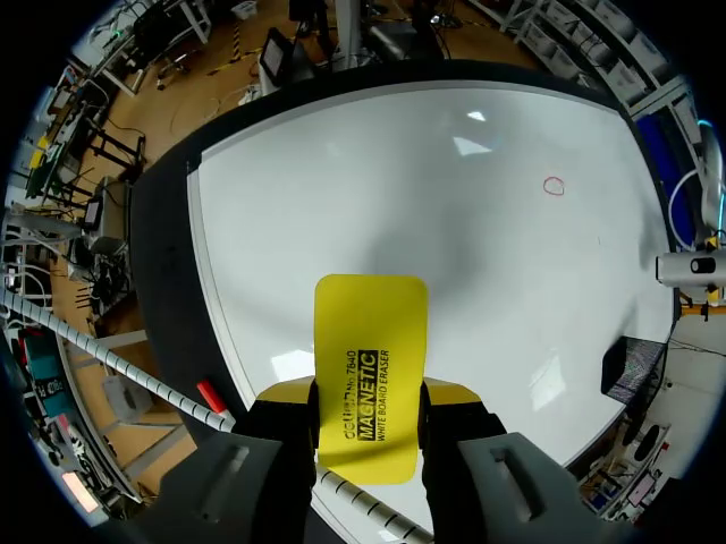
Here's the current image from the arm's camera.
Between the point at (494, 337) and the eraser located at (370, 364), the object deeper in the scene is the point at (494, 337).
The distance from the eraser located at (370, 364) to the point at (380, 88) is 26 centimeters.
The point at (471, 218) lies at roughly 20 centimeters from the camera.
Judging by eye, the point at (380, 88) is 20 centimeters from the camera.
The photo places the point at (294, 368) at a depth of 19 centimeters.
The distance between the lens and the point at (360, 222) is 20 centimeters.
